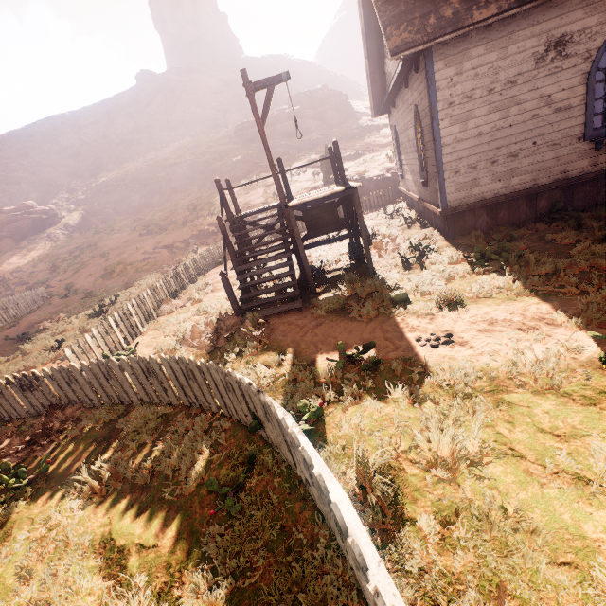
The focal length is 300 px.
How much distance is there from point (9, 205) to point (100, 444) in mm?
61232

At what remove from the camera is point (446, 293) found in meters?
5.88

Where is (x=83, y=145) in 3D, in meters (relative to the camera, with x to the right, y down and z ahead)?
(-39.43, -28.36, 54.50)

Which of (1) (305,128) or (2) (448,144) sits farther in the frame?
(1) (305,128)

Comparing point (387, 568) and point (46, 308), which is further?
point (46, 308)

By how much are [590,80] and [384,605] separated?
35.6ft

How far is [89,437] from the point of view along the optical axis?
5227 mm

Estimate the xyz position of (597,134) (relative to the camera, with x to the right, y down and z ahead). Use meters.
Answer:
(7.34, -4.18, 7.54)

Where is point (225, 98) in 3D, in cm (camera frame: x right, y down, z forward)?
(-1523, -4045, 5978)

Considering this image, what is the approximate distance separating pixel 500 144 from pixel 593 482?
836cm

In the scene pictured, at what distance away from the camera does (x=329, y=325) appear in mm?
6293

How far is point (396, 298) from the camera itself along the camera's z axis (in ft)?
20.8

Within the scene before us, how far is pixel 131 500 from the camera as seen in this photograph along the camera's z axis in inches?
145

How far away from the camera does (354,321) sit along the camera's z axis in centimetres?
620

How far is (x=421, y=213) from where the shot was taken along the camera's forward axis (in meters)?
13.0

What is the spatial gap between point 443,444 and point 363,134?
4306 centimetres

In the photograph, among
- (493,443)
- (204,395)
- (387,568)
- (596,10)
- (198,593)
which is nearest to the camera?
(387,568)

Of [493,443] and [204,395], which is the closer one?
[493,443]

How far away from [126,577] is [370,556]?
8.03 ft

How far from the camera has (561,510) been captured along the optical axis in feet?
7.86

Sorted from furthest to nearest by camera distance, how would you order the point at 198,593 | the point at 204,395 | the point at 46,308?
1. the point at 46,308
2. the point at 204,395
3. the point at 198,593

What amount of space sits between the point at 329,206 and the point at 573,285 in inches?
226

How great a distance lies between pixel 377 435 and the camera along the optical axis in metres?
3.47
